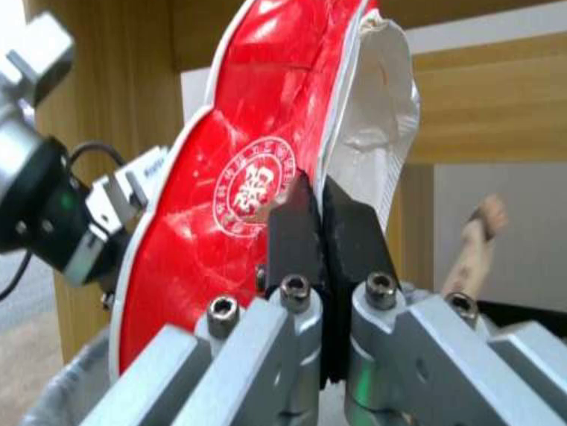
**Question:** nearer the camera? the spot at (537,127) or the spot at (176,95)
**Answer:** The spot at (537,127) is closer to the camera.

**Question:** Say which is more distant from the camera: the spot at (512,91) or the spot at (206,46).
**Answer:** The spot at (206,46), I'd say.

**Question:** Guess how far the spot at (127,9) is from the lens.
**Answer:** It's 86.0cm away.

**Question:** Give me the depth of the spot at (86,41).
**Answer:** Close to 78.3cm.

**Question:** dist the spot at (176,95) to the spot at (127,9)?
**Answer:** 20.4cm or so.

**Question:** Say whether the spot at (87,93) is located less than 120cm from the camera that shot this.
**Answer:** yes

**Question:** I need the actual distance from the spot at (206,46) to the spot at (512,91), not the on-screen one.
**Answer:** approx 76.4cm

